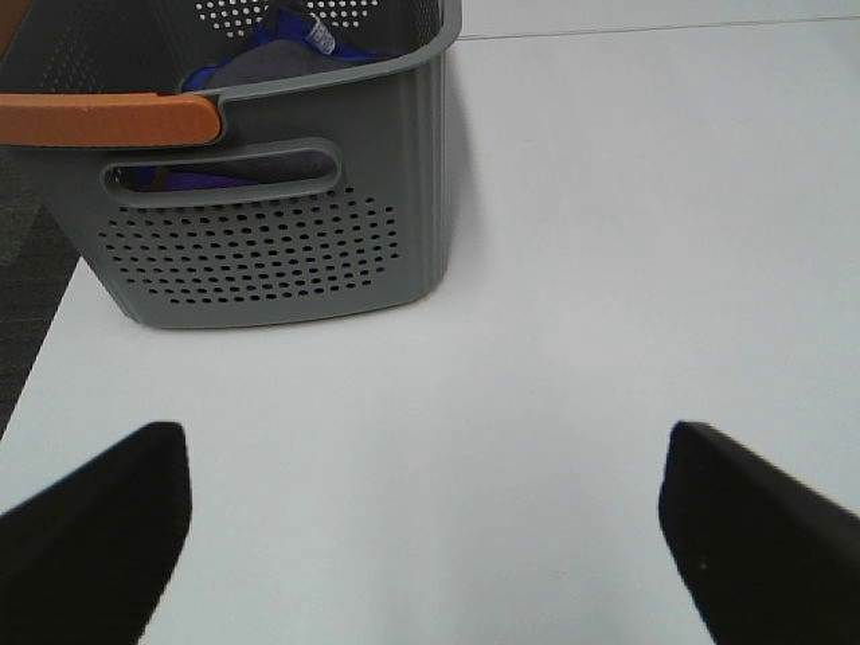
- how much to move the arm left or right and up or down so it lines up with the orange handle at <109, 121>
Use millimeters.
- 137 millimeters left and 39 millimeters up
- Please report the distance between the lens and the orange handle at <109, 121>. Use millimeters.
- around 295 millimeters
